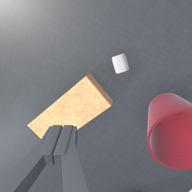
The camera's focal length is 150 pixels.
**What's the depth of the plug at [121, 68] in this frame?
A) 10.2 cm B) 21.5 cm**
B

**Does the box at [74, 106] fall at a range of less than 10 cm from the camera?
A) Yes B) No**
B

**Give the 3D distance separating the cup at [182, 133] and the plug at [121, 68].
A) 13.2 cm B) 6.9 cm**
A

**I want to know how far the point at [40, 58] is from the box at [74, 106].
A) 9.8 cm B) 4.8 cm**
A

**what is distance of the cup at [182, 133] to the camera
A) 21.3 cm B) 12.6 cm C) 61.2 cm D) 36.1 cm**
A

**Tell me the distance from the camera to the point at [128, 158].
A) 57.9 cm B) 232.6 cm C) 116.1 cm D) 28.9 cm**
D

**What's the straight distance from the point at [112, 135] over to the point at [115, 75]?
A) 16.6 cm B) 11.4 cm**
B

